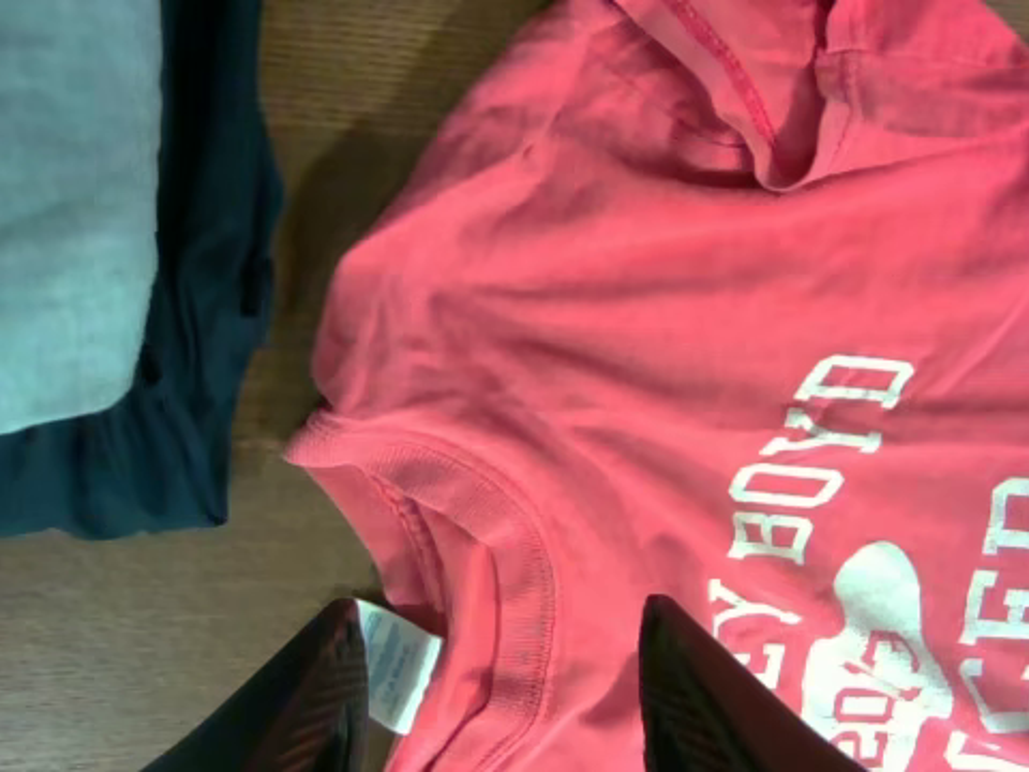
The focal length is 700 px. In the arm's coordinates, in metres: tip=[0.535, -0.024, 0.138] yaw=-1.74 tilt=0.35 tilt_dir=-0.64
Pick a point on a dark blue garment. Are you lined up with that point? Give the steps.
Dark blue garment: pixel (116, 472)
Going straight down, the gripper lands at: (439, 434)
Gap right in the picture ~ -0.089 m
Gap up in the picture ~ -0.005 m
Picture right, in the arm's axes = (cos(yaw), sin(yaw)) = (cos(-1.74), sin(-1.74)) = (-0.168, -0.986)
Picture up, in the arm's axes = (-sin(yaw), cos(yaw)) = (0.986, -0.168)
Move = gap right * picture right + gap up * picture up = -0.089 * (-0.168, -0.986) + (-0.005) * (0.986, -0.168) = (0.010, 0.089) m
Target = tip + move = (0.535, -0.024) + (0.010, 0.089) = (0.545, 0.065) m
Distance to move = sqrt(0.010**2 + 0.089**2) = 0.090 m
Lined up (within 0.02 m)? 0.090 >= 0.02, so no
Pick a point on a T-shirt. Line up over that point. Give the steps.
T-shirt: pixel (755, 352)
Going straight down, the gripper lands at: (439, 434)
Gap right in the picture ~ 0.111 m
Gap up in the picture ~ 0.024 m
Picture right, in the arm's axes = (cos(yaw), sin(yaw)) = (cos(-1.74), sin(-1.74)) = (-0.168, -0.986)
Picture up, in the arm's axes = (-sin(yaw), cos(yaw)) = (0.986, -0.168)
Move = gap right * picture right + gap up * picture up = 0.111 * (-0.168, -0.986) + 0.024 * (0.986, -0.168) = (0.005, -0.113) m
Target = tip + move = (0.535, -0.024) + (0.005, -0.113) = (0.540, -0.137) m
Distance to move = sqrt(0.005**2 + (-0.113)**2) = 0.113 m
Already lined up (within 0.02 m)? 0.113 >= 0.02, so no
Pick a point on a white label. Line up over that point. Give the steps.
White label: pixel (399, 644)
Going straight down, the gripper lands at: (439, 434)
Gap right in the picture ~ -0.013 m
Gap up in the picture ~ -0.074 m
Picture right, in the arm's axes = (cos(yaw), sin(yaw)) = (cos(-1.74), sin(-1.74)) = (-0.168, -0.986)
Picture up, in the arm's axes = (-sin(yaw), cos(yaw)) = (0.986, -0.168)
Move = gap right * picture right + gap up * picture up = -0.013 * (-0.168, -0.986) + (-0.074) * (0.986, -0.168) = (-0.071, 0.025) m
Target = tip + move = (0.535, -0.024) + (-0.071, 0.025) = (0.464, 0.001) m
Distance to move = sqrt((-0.071)**2 + 0.025**2) = 0.075 m
Already lined up (within 0.02 m)? 0.075 >= 0.02, so no
